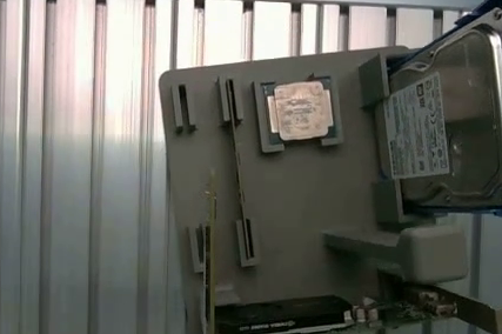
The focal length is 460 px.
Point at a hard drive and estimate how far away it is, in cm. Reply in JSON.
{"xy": [462, 126], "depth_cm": 25.9}
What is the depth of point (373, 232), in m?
0.362
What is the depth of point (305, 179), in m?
0.369
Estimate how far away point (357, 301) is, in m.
0.370
